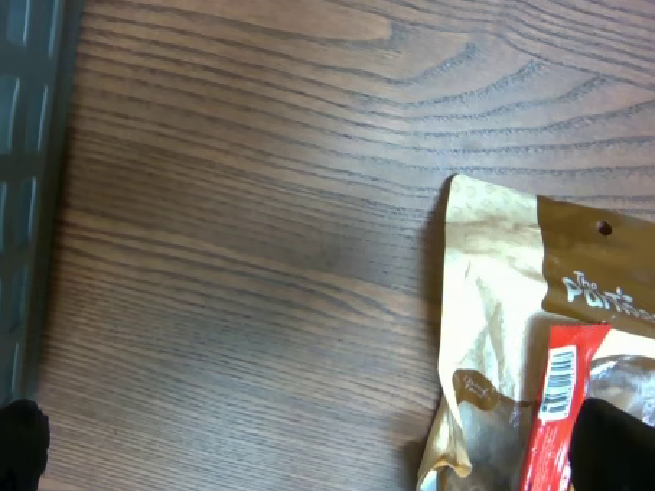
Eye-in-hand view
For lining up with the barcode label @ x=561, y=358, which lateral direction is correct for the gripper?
right
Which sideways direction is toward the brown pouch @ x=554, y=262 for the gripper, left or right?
right
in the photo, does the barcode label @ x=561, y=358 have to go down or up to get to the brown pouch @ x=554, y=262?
up
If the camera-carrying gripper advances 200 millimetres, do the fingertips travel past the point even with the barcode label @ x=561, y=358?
yes
